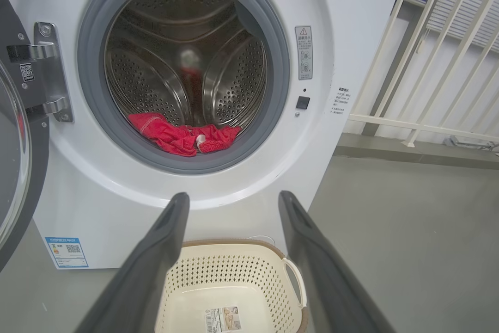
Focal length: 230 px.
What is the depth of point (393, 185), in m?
1.138
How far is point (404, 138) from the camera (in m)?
1.539
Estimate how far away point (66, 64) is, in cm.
33.1
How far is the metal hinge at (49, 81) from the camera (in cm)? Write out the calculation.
Real span ≈ 14.4 cm
Edge pixels: (38, 21), (57, 120)
Apparent span = √((57 − 38)² + (120 − 21)²) = 101 px
Distance = focal length × real span ÷ apparent span = 230 × 14.4 ÷ 101 = 32.8 cm
